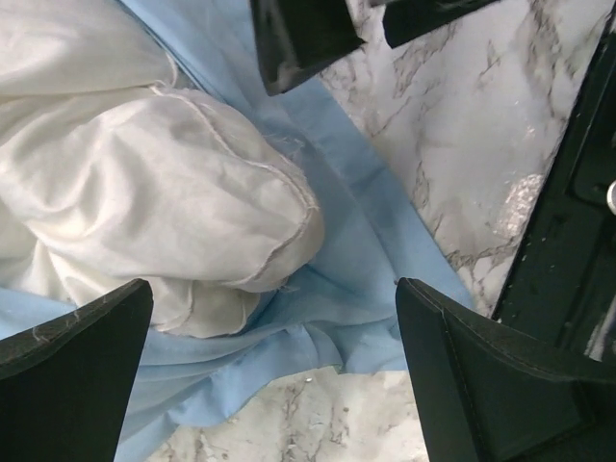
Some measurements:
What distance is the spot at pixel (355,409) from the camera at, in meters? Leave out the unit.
0.313
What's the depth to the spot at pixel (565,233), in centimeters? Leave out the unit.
28.4
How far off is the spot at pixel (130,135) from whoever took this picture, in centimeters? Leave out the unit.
15.3
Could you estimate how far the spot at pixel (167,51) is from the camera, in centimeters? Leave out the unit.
19.8
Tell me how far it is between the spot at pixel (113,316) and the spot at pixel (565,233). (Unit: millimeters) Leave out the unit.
285
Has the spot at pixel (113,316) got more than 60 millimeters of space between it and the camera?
yes
